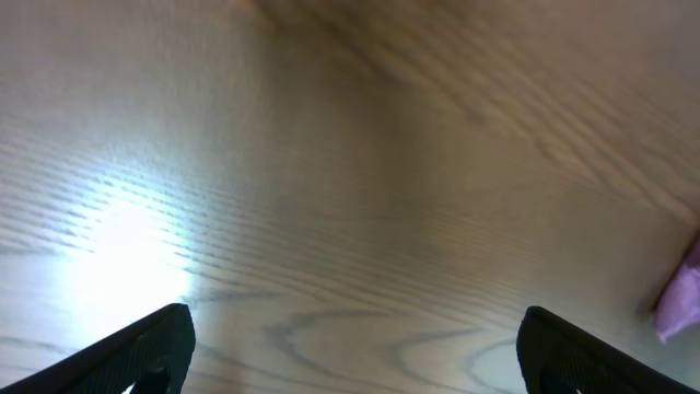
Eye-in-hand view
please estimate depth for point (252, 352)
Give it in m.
Around 0.286 m.

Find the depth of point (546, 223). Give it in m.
Around 0.352 m.

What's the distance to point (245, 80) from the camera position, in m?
Around 0.227 m.

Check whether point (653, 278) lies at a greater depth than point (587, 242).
Yes.

